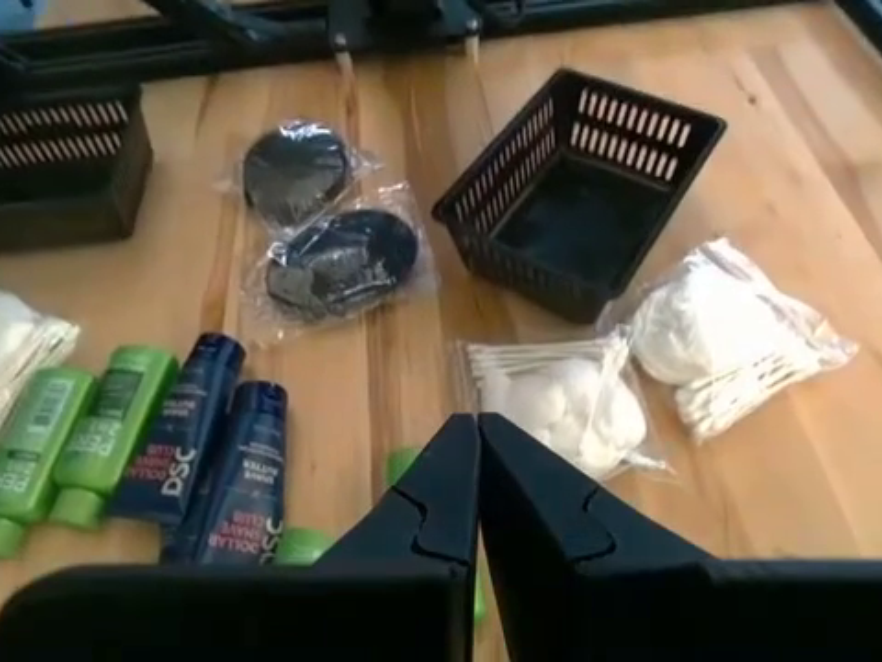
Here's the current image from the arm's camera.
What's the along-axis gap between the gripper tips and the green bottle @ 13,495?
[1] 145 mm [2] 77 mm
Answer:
[1] 145 mm
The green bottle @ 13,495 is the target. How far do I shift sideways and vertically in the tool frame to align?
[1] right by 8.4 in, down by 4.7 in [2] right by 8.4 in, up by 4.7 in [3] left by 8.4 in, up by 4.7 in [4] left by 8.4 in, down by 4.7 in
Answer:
[4] left by 8.4 in, down by 4.7 in
